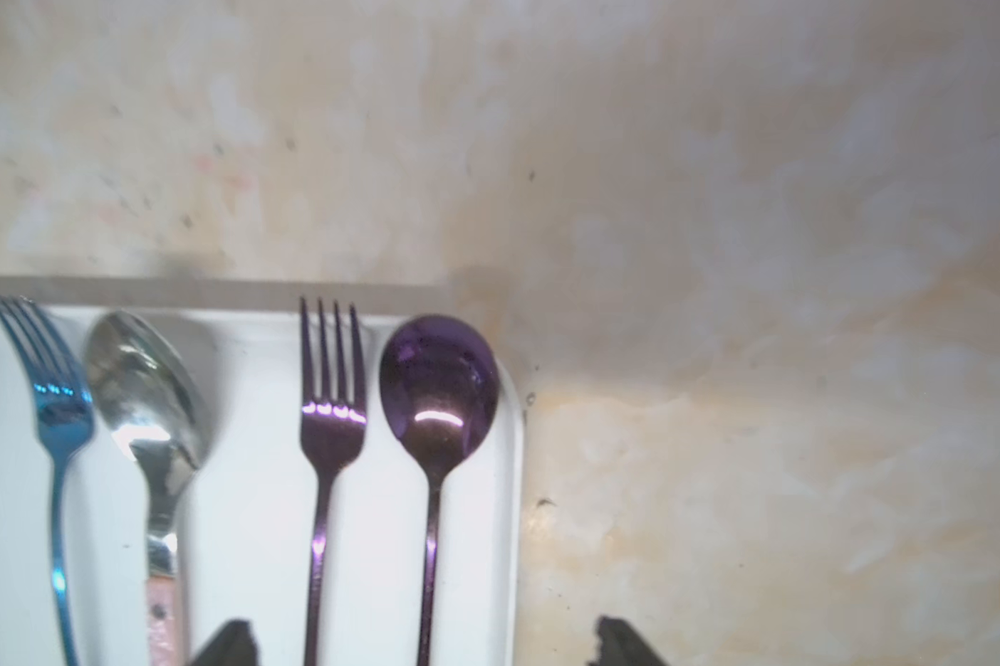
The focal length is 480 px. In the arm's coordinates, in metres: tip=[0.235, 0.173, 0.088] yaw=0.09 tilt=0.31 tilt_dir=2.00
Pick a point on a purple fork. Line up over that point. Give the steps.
Purple fork: at (331, 420)
Where the gripper would land: (456, 475)
Offset right in the picture ≈ -0.045 m
Offset up in the picture ≈ 0.012 m
Picture right, in the arm's axes = (cos(yaw), sin(yaw)) = (cos(0.09), sin(0.09)) = (0.996, 0.090)
Picture up, in the arm's axes = (-sin(yaw), cos(yaw)) = (-0.090, 0.996)
Move = offset right * picture right + offset up * picture up = -0.045 * (0.996, 0.090) + 0.012 * (-0.090, 0.996) = (-0.046, 0.008) m
Target = tip + move = (0.235, 0.173) + (-0.046, 0.008) = (0.189, 0.181) m
Distance to move = sqrt((-0.046)^2 + 0.008^2) = 0.047 m
Lined up to begin with (within 0.02 m)? 0.047 >= 0.02, so no
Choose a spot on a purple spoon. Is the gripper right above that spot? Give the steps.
Purple spoon: at (438, 384)
Where the gripper would land: (456, 475)
Offset right in the picture ≈ -0.005 m
Offset up in the picture ≈ 0.030 m
Picture right, in the arm's axes = (cos(yaw), sin(yaw)) = (cos(0.09), sin(0.09)) = (0.996, 0.090)
Picture up, in the arm's axes = (-sin(yaw), cos(yaw)) = (-0.090, 0.996)
Move = offset right * picture right + offset up * picture up = -0.005 * (0.996, 0.090) + 0.030 * (-0.090, 0.996) = (-0.008, 0.029) m
Target = tip + move = (0.235, 0.173) + (-0.008, 0.029) = (0.227, 0.202) m
Distance to move = sqrt((-0.008)^2 + 0.029^2) = 0.030 m
Lined up (within 0.02 m)? 0.030 >= 0.02, so no
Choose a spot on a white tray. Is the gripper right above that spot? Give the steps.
White tray: at (246, 494)
Where the gripper would land: (456, 475)
Offset right in the picture ≈ -0.080 m
Offset up in the picture ≈ -0.018 m
Picture right, in the arm's axes = (cos(yaw), sin(yaw)) = (cos(0.09), sin(0.09)) = (0.996, 0.090)
Picture up, in the arm's axes = (-sin(yaw), cos(yaw)) = (-0.090, 0.996)
Move = offset right * picture right + offset up * picture up = -0.080 * (0.996, 0.090) + (-0.018) * (-0.090, 0.996) = (-0.078, -0.025) m
Target = tip + move = (0.235, 0.173) + (-0.078, -0.025) = (0.157, 0.148) m
Distance to move = sqrt((-0.078)^2 + (-0.025)^2) = 0.082 m
Lined up (within 0.02 m)? 0.082 >= 0.02, so no
